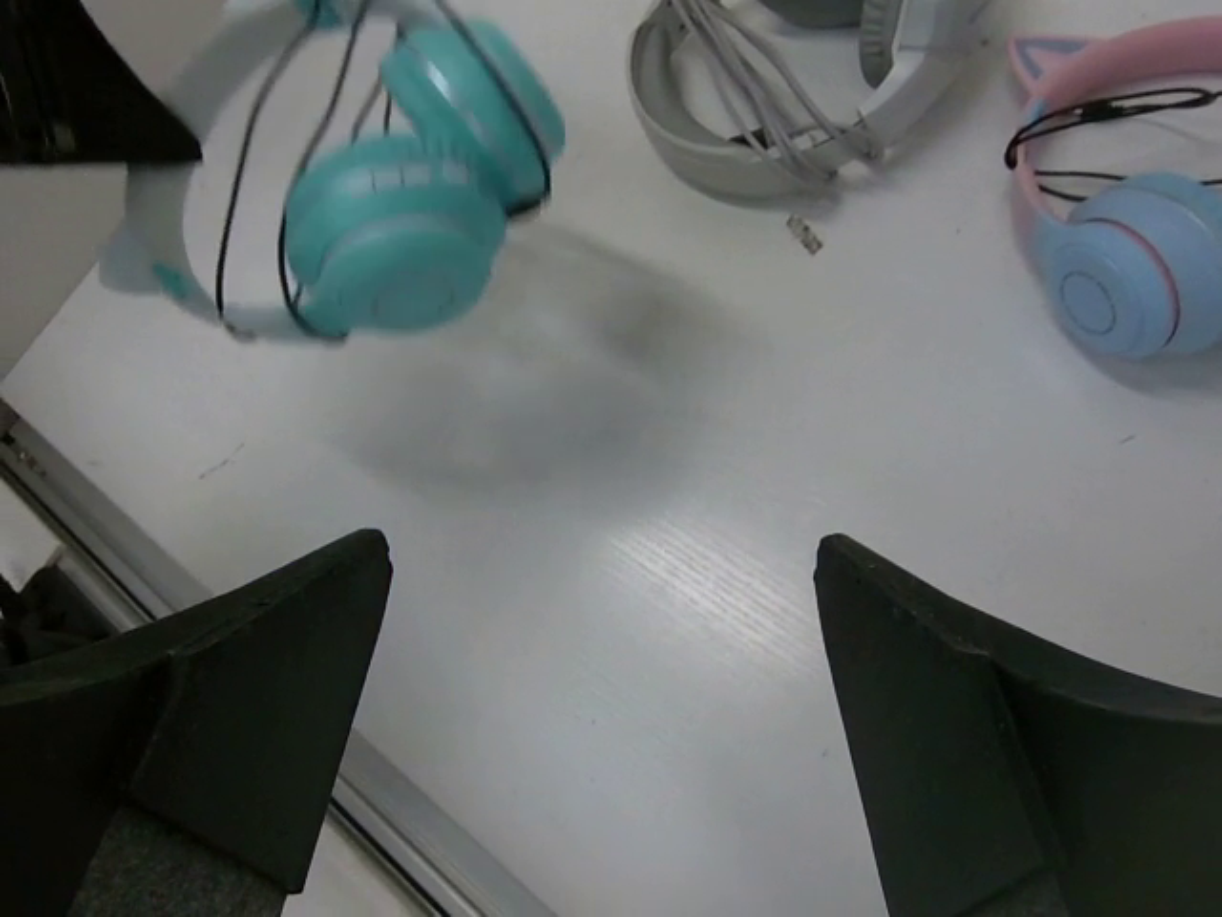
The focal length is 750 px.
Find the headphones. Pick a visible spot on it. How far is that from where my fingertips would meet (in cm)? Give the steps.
Where the fingertips would meet: pixel (598, 549), depth ~ 14.9 cm
Headphones: pixel (392, 230), depth ~ 27.6 cm
Ahead = object depth - fingertip depth = 27.6 - 14.9 = 12.7 cm
Right of the fingertips ~ -8.1 cm
Down from the fingertips ~ -10.1 cm
Total distance = sqrt(ahead**2 + right**2 + down**2) = sqrt(12.7**2 + (-8.1)**2 + (-10.1)**2) = 18.1 cm
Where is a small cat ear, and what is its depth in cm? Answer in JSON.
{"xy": [1037, 56], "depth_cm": 41.5}
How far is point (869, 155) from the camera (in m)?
0.432
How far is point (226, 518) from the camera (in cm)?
50.2
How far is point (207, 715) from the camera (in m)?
0.086
